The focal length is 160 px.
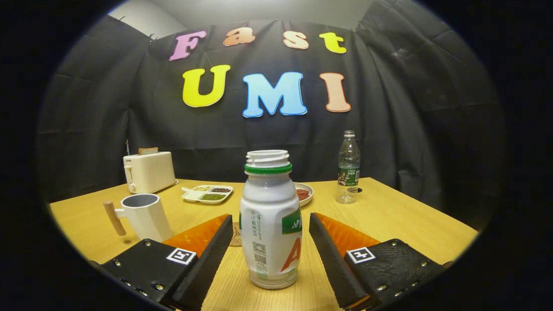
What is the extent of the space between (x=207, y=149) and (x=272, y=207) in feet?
2.605

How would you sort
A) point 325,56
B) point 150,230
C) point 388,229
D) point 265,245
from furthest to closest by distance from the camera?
1. point 325,56
2. point 388,229
3. point 150,230
4. point 265,245

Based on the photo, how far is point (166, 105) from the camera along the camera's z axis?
2.611 ft

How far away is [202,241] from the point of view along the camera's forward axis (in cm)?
8.8

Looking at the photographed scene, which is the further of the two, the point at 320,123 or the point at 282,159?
the point at 320,123

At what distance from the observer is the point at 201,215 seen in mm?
336

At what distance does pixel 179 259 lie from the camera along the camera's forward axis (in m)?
0.056

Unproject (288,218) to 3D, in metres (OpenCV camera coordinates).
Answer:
(0.010, 0.057, 0.119)

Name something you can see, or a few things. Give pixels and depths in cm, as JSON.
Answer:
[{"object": "bottle", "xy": [270, 221], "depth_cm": 11.5}, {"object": "bench", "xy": [397, 221], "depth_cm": 24.0}, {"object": "cup", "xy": [143, 214], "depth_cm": 16.9}]

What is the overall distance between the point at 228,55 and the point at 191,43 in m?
0.385

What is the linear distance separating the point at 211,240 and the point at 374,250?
105 mm

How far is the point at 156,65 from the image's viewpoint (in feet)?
2.508

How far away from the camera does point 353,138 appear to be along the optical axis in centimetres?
39.8

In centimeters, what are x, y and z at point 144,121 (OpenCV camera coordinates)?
(-88.9, -26.1, 80.4)

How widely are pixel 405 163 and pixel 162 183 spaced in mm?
1205

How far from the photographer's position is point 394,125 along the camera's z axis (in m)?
0.734

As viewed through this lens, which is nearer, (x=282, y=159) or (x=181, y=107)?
(x=282, y=159)

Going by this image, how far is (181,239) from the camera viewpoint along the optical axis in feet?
0.278
